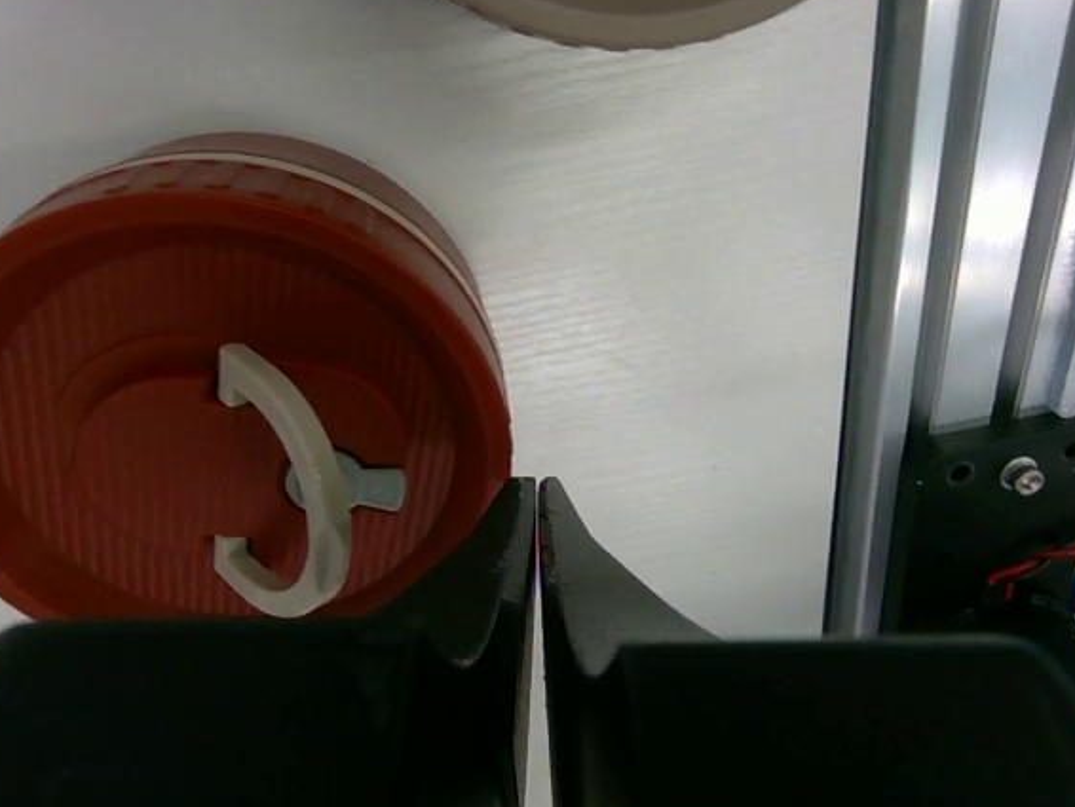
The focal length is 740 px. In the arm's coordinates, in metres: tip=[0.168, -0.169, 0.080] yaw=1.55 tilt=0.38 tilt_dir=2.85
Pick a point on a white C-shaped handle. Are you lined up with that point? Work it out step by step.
White C-shaped handle: at (249, 380)
Going straight down, the gripper lands at: (508, 350)
Offset right in the picture: about -0.051 m
Offset up in the picture: about 0.028 m (measured parallel to the ground, though from here the point appears below the landing spot)
Picture right, in the arm's axes = (cos(yaw), sin(yaw)) = (cos(1.55), sin(1.55)) = (0.021, 1.000)
Picture up, in the arm's axes = (-sin(yaw), cos(yaw)) = (-1.000, 0.021)
Move = offset right * picture right + offset up * picture up = -0.051 * (0.021, 1.000) + 0.028 * (-1.000, 0.021) = (-0.029, -0.050) m
Goal = tip + move = (0.168, -0.169) + (-0.029, -0.050) = (0.139, -0.219) m
Distance to move = sqrt((-0.029)^2 + (-0.050)^2) = 0.058 m
Lined up (within 0.02 m)? 0.058 >= 0.02, so no
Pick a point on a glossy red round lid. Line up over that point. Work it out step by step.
Glossy red round lid: at (82, 458)
Going straight down, the gripper lands at: (508, 350)
Offset right in the picture: about -0.085 m
Offset up in the picture: about 0.013 m (measured parallel to the ground, though from here the point appears below the landing spot)
Picture right, in the arm's axes = (cos(yaw), sin(yaw)) = (cos(1.55), sin(1.55)) = (0.021, 1.000)
Picture up, in the arm's axes = (-sin(yaw), cos(yaw)) = (-1.000, 0.021)
Move = offset right * picture right + offset up * picture up = -0.085 * (0.021, 1.000) + 0.013 * (-1.000, 0.021) = (-0.015, -0.085) m
Goal = tip + move = (0.168, -0.169) + (-0.015, -0.085) = (0.153, -0.254) m
Distance to move = sqrt((-0.015)^2 + (-0.085)^2) = 0.086 m
Lined up before the move (within 0.02 m)? 0.086 >= 0.02, so no
